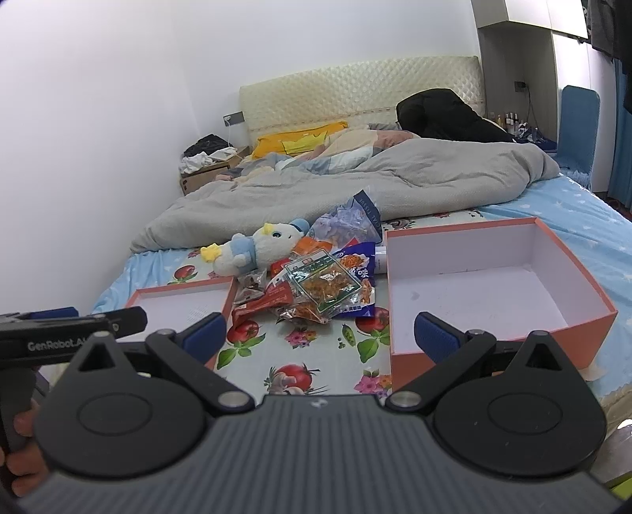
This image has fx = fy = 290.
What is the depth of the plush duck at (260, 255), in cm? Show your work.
Actual span ≈ 9.0 cm
Edges: (253, 234), (265, 268)
Apparent span = √((265 − 253)² + (268 − 234)²) = 36 px
Depth = focal length × actual span / apparent span = 290 × 9.0 / 36 = 72.5 cm
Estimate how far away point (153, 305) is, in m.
0.666
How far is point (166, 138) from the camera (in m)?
1.753
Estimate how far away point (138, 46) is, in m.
1.335
